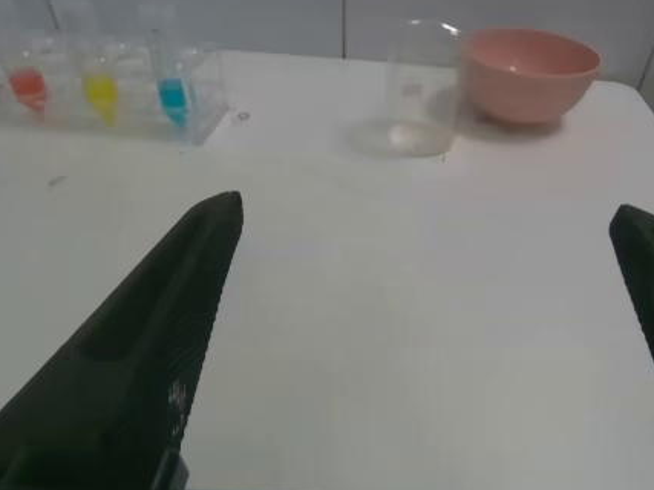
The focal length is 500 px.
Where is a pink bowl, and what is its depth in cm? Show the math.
Position in the image: (512, 86)
Edge pixels: (461, 76), (596, 76)
Span in pixels = 596 − 461 = 135 px
Physical span ≈ 13.0 cm
Depth = focal length × physical span / span in pixels = 500 × 13.0 / 135 = 48.1 cm
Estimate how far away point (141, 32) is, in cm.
66.3
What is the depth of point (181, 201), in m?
0.409
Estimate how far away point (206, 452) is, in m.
0.252
